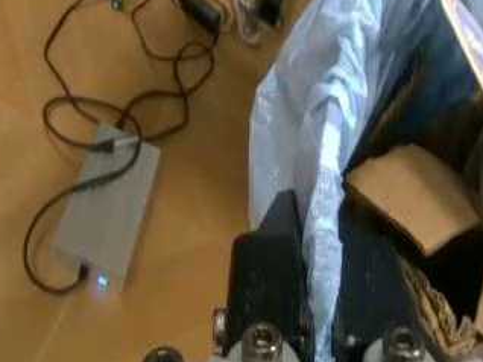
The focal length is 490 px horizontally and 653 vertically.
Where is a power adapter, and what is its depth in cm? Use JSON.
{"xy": [108, 210], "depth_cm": 93.7}
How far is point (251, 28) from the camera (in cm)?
136.2
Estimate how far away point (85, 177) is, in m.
0.948
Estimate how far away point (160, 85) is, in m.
1.189
